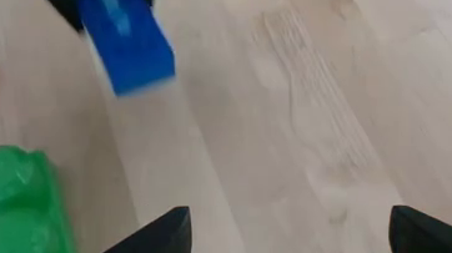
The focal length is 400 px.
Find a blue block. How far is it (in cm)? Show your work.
Location: (121, 26)
Opposite edges: (94, 43), (153, 16)
Apparent size = √((153 - 94)² + (43 - 16)²) = 65 px
Actual size ≈ 3.2 cm
Distance from the camera = focal length · actual size / apparent size = 400 · 3.2 / 65 = 19.7 cm
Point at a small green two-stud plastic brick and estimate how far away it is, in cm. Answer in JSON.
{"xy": [28, 249], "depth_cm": 15.8}
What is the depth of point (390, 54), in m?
0.269
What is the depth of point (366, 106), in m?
0.249
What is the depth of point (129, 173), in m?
0.213
